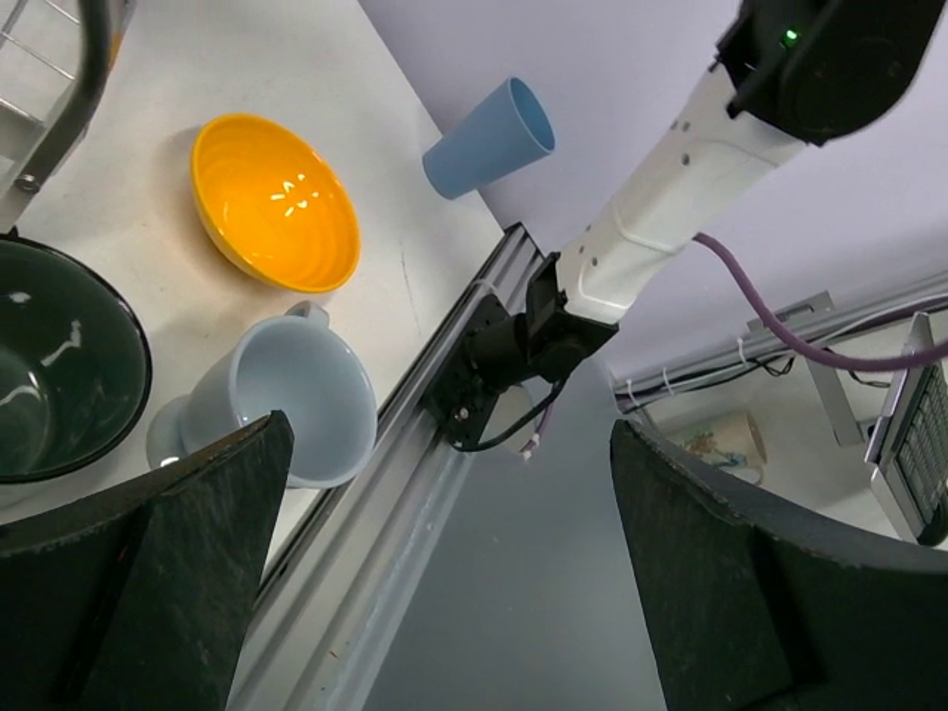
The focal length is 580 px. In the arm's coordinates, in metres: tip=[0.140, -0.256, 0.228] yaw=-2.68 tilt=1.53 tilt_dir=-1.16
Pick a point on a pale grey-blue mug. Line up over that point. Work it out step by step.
Pale grey-blue mug: at (291, 366)
Going straight down, the gripper lands at: (86, 569)
Error right in the image ≈ 0.038 m
Error up in the image ≈ 0.104 m
Image right, in the arm's axes = (cos(yaw), sin(yaw)) = (cos(-2.68), sin(-2.68)) = (-0.895, -0.445)
Image up, in the arm's axes = (-sin(yaw), cos(yaw)) = (0.445, -0.895)
Move = error right × image right + error up × image up = 0.038 × (-0.895, -0.445) + 0.104 × (0.445, -0.895) = (0.012, -0.110) m
New position = tip + move = (0.140, -0.256) + (0.012, -0.110) = (0.152, -0.366) m
Distance to move = √(0.012² + (-0.110)²) = 0.111 m
Lined up already (within 0.02 m)? 0.111 ≥ 0.02, so no
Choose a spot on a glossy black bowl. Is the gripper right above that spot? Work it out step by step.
Glossy black bowl: at (74, 344)
Going straight down, the gripper lands at: (86, 569)
Error right in the image ≈ -0.054 m
Error up in the image ≈ 0.071 m
Image right, in the arm's axes = (cos(yaw), sin(yaw)) = (cos(-2.68), sin(-2.68)) = (-0.895, -0.445)
Image up, in the arm's axes = (-sin(yaw), cos(yaw)) = (0.445, -0.895)
Move = error right × image right + error up × image up = -0.054 × (-0.895, -0.445) + 0.071 × (0.445, -0.895) = (0.080, -0.040) m
New position = tip + move = (0.140, -0.256) + (0.080, -0.040) = (0.220, -0.296) m
Distance to move = √(0.080² + (-0.040)²) = 0.089 m
Lined up (within 0.02 m)? 0.089 ≥ 0.02, so no
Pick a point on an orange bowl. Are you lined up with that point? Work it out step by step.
Orange bowl: at (274, 208)
Going straight down, the gripper lands at: (86, 569)
Error right in the image ≈ 0.022 m
Error up in the image ≈ 0.253 m
Image right, in the arm's axes = (cos(yaw), sin(yaw)) = (cos(-2.68), sin(-2.68)) = (-0.895, -0.445)
Image up, in the arm's axes = (-sin(yaw), cos(yaw)) = (0.445, -0.895)
Move = error right × image right + error up × image up = 0.022 × (-0.895, -0.445) + 0.253 × (0.445, -0.895) = (0.093, -0.236) m
New position = tip + move = (0.140, -0.256) + (0.093, -0.236) = (0.233, -0.492) m
Distance to move = √(0.093² + (-0.236)²) = 0.254 m
Lined up (within 0.02 m)? 0.254 ≥ 0.02, so no
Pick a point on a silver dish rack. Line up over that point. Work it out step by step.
Silver dish rack: at (40, 30)
Going straight down, the gripper lands at: (86, 569)
Error right in the image ≈ -0.134 m
Error up in the image ≈ 0.276 m
Image right, in the arm's axes = (cos(yaw), sin(yaw)) = (cos(-2.68), sin(-2.68)) = (-0.895, -0.445)
Image up, in the arm's axes = (-sin(yaw), cos(yaw)) = (0.445, -0.895)
Move = error right × image right + error up × image up = -0.134 × (-0.895, -0.445) + 0.276 × (0.445, -0.895) = (0.243, -0.187) m
New position = tip + move = (0.140, -0.256) + (0.243, -0.187) = (0.383, -0.443) m
Distance to move = √(0.243² + (-0.187)²) = 0.307 m
Lined up already (within 0.02 m)? 0.307 ≥ 0.02, so no
